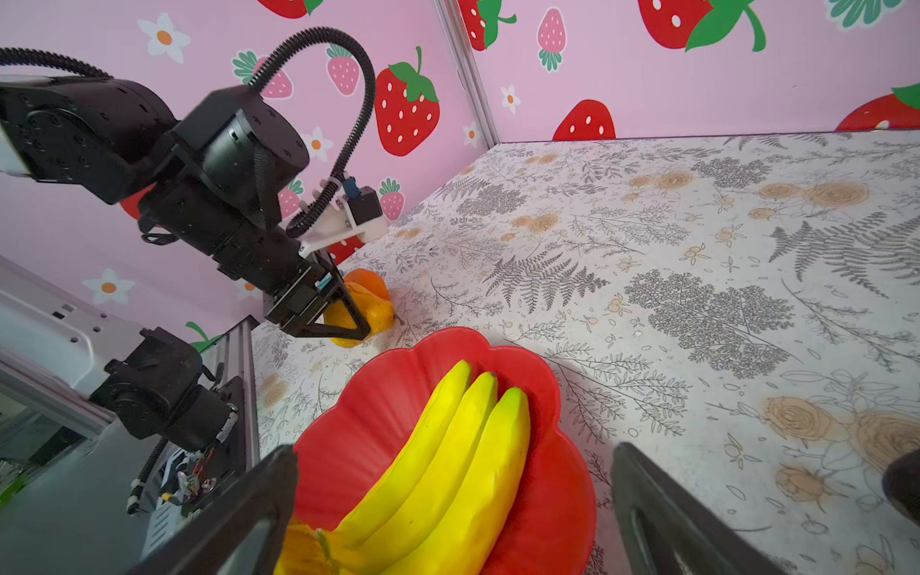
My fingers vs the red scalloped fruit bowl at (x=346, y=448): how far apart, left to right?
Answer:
left: 0.102m
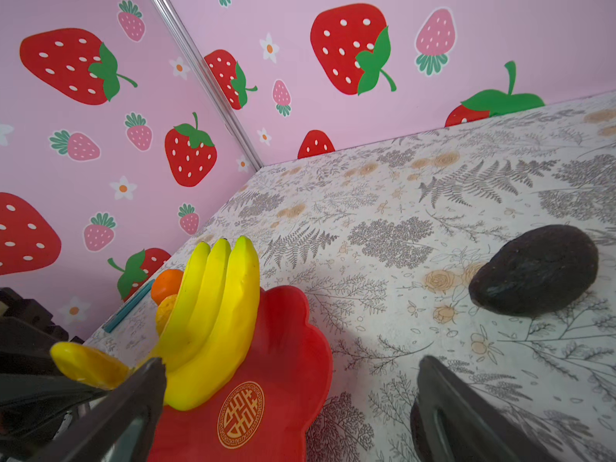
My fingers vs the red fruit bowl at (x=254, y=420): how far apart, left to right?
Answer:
left: 0.038m
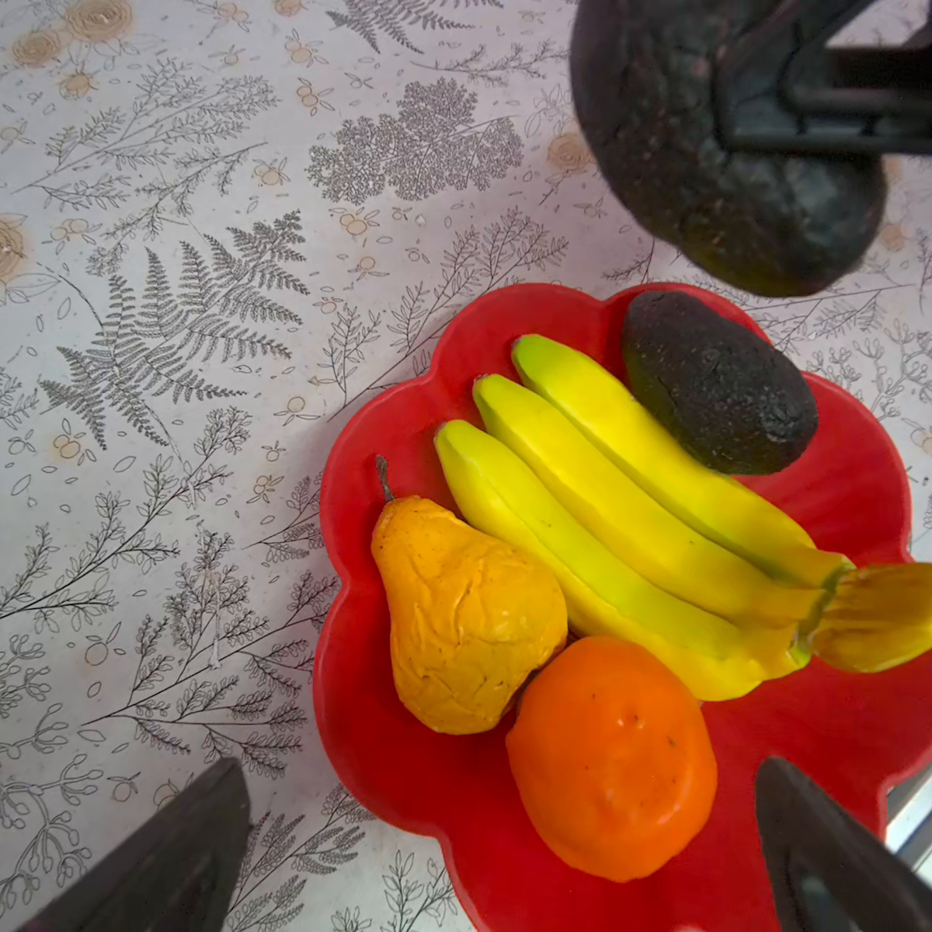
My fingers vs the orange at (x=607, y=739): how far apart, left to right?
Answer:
right: 0.029m
